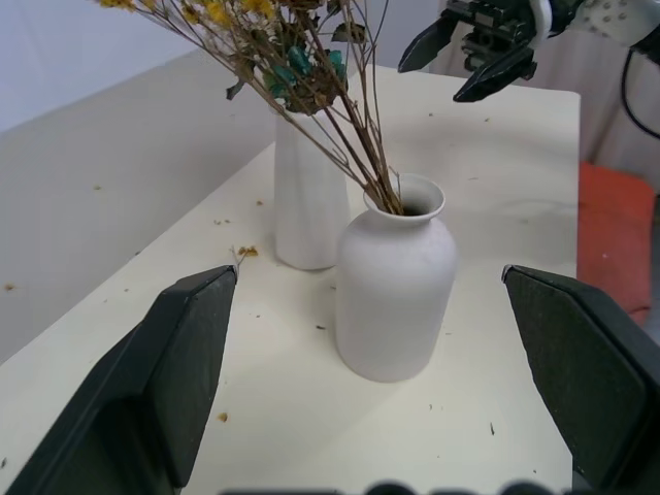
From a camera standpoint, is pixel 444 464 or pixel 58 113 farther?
pixel 58 113

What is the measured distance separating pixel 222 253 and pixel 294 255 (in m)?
0.077

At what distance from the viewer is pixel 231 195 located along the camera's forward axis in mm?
455

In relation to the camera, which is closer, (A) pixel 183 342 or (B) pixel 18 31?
(A) pixel 183 342

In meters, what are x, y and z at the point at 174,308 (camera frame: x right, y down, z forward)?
(-0.028, 0.011, 0.073)

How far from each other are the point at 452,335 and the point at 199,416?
10.47 inches

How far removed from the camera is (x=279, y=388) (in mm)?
284

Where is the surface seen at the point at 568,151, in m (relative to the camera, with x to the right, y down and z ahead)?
(0.314, -0.130, 0.524)

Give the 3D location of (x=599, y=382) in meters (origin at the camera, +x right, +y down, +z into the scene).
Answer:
(0.046, 0.022, 0.068)

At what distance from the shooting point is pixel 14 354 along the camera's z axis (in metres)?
0.309

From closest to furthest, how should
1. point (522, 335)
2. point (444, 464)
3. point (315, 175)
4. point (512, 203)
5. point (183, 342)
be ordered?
point (183, 342) < point (522, 335) < point (444, 464) < point (315, 175) < point (512, 203)

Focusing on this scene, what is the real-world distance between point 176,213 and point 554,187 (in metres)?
0.425

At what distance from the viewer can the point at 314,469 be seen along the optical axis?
0.245 meters

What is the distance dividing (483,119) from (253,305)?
17.91 inches

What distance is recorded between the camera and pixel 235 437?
260 millimetres

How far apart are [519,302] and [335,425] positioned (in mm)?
200

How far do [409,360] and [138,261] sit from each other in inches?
10.48

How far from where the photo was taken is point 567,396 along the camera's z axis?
0.253 feet

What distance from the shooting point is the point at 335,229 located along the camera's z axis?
34.4 cm

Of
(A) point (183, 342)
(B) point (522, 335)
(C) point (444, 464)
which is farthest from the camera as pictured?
(C) point (444, 464)

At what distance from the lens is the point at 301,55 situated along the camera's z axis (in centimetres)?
26.6

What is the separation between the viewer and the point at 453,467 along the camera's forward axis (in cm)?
24.4
